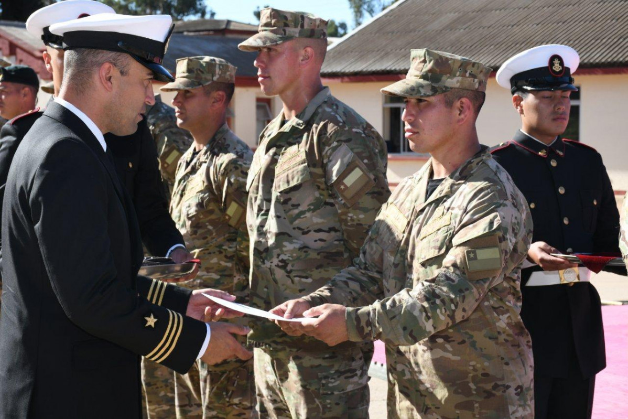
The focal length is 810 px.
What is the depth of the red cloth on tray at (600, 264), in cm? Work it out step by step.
Opposite edges: (581, 262), (624, 265)
Real size ~ 18.9 cm
Size in pixels = sqrt((624 - 581)**2 + (265 - 262)**2) = 43 px
Depth = focal length * real size / size in pixels = 810 * 18.9 / 43 = 356.0 cm
